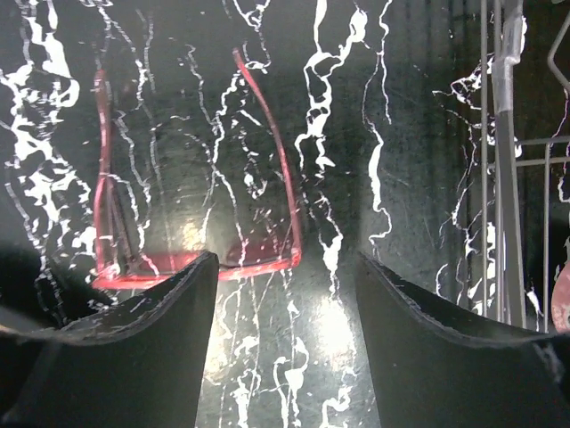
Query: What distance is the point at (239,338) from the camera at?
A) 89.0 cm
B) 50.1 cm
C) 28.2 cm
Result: C
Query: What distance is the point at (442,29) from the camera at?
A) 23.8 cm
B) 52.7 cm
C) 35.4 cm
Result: A
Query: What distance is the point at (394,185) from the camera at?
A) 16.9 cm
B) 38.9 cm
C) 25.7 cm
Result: C
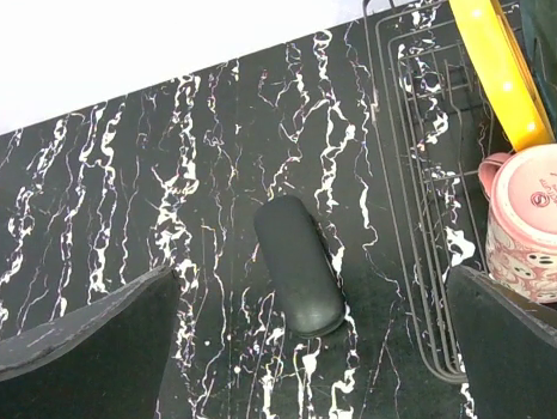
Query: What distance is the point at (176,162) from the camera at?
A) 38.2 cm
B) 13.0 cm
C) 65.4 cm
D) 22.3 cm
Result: C
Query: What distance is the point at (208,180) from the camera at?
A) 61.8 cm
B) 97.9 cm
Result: A
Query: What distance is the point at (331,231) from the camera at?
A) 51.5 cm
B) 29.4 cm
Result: A
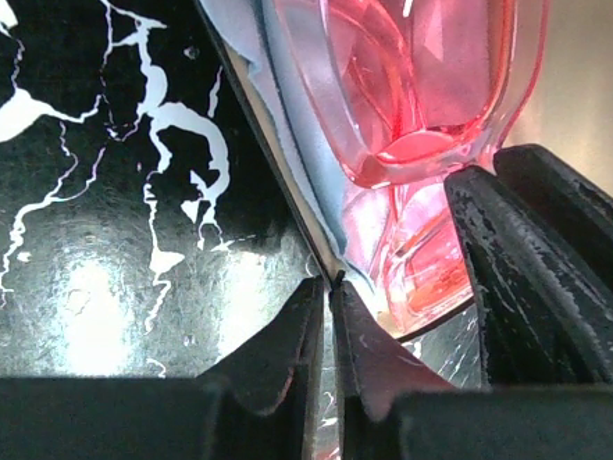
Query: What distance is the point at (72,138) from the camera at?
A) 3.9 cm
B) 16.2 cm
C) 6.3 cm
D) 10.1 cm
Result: D
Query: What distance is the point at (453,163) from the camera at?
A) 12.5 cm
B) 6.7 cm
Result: A
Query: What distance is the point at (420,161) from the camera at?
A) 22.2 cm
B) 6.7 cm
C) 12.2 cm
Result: C
